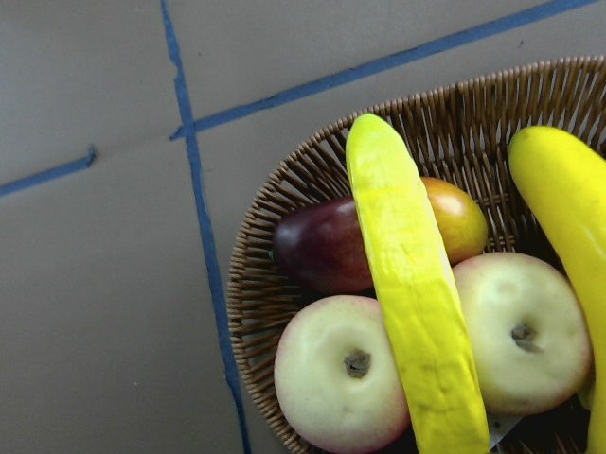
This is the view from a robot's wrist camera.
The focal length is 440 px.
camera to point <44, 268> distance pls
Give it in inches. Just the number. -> 14.1
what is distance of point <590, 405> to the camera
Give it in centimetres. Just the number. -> 21.1
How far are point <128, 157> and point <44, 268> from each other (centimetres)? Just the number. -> 11.6
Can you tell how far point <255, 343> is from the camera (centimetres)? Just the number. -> 27.0
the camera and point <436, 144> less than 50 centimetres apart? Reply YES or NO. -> YES
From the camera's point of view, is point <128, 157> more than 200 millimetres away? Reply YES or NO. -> YES
